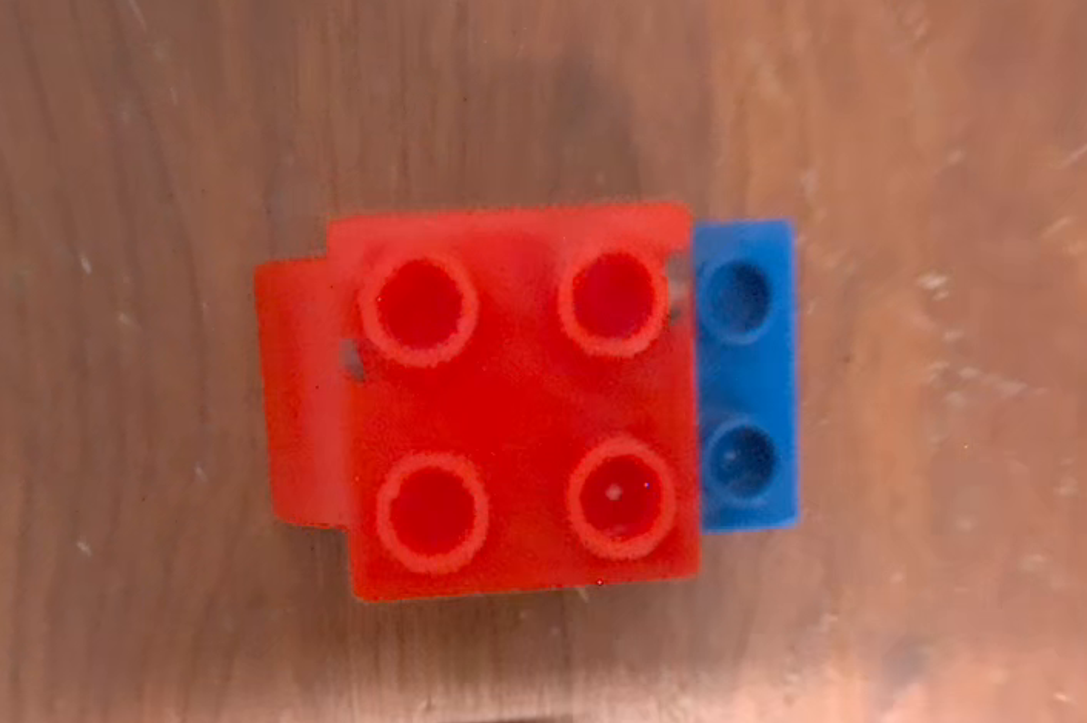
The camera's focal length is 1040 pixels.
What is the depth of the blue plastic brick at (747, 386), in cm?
10.5
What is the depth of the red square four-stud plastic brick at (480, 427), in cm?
8.5
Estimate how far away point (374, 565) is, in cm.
9.3
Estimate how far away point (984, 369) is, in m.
0.159
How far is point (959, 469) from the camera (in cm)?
16.1
